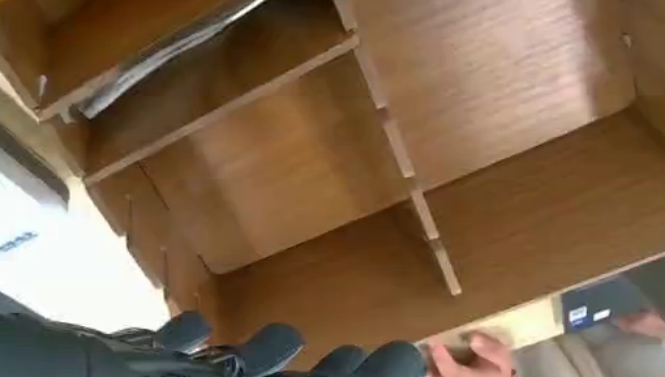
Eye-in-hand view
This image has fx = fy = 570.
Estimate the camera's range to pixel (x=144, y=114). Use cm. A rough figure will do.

18 cm or so.

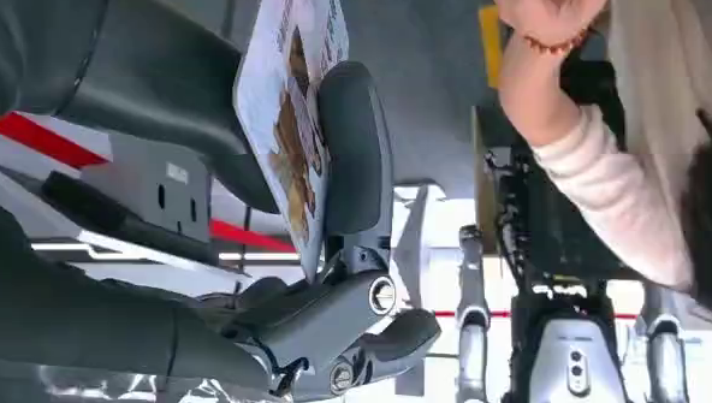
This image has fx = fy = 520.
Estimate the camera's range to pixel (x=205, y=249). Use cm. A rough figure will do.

105 cm or so.

